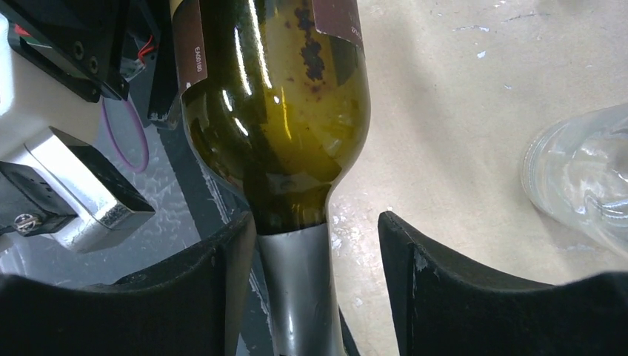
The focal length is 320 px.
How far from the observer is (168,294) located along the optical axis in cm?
6.4

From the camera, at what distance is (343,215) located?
13.62 inches

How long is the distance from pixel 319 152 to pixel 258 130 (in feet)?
0.070

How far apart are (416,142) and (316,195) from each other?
221mm

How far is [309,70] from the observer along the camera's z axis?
0.104m

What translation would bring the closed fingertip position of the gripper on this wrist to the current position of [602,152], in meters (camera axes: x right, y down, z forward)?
(0.158, -0.032, 0.026)

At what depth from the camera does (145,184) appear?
43.1 centimetres

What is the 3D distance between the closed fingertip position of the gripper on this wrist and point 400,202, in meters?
0.192

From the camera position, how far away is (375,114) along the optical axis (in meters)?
0.323

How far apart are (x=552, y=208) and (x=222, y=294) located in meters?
0.235

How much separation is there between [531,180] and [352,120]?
0.699 feet

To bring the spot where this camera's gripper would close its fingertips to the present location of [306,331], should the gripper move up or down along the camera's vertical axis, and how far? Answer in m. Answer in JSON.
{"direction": "down", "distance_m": 0.039}

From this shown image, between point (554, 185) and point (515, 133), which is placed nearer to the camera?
point (554, 185)

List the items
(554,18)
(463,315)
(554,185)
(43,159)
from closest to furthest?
(463,315) < (43,159) < (554,185) < (554,18)

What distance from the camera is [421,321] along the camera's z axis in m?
0.089

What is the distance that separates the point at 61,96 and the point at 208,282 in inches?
3.45

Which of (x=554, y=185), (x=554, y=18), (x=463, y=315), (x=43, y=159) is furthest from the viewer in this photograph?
(x=554, y=18)

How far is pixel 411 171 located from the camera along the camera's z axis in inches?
12.46

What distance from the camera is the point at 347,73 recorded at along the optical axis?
0.111 m

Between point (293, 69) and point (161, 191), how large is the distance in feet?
1.252

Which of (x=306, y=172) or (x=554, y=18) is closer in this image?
(x=306, y=172)

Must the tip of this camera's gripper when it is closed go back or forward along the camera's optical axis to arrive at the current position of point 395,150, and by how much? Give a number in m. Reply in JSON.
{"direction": "forward", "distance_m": 0.170}

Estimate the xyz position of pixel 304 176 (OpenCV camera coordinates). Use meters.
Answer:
(-0.006, -0.002, 0.112)

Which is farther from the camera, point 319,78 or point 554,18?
point 554,18

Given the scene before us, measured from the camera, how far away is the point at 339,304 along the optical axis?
0.358 meters

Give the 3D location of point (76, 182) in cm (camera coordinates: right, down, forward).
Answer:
(-8.2, 0.0, 10.8)

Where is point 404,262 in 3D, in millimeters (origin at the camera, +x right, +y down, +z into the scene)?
(27, 26, 104)
